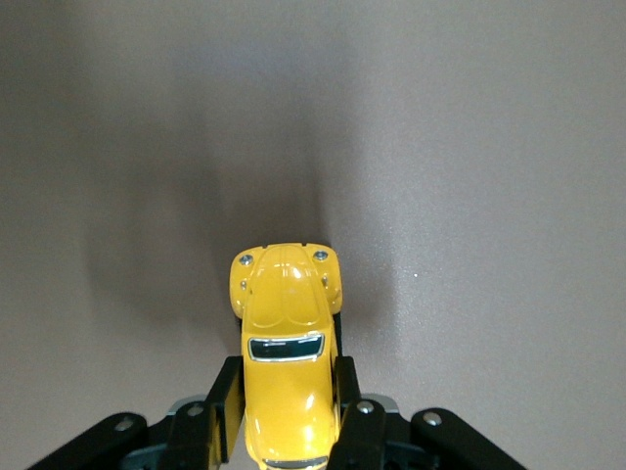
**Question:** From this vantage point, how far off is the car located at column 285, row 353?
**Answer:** 13.7 centimetres.

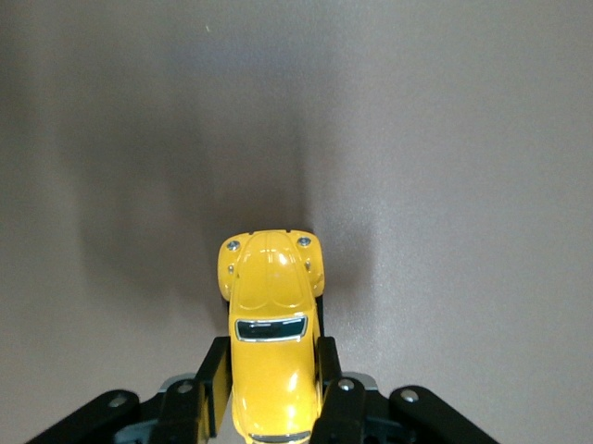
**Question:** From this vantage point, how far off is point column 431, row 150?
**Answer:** 16.6 centimetres.

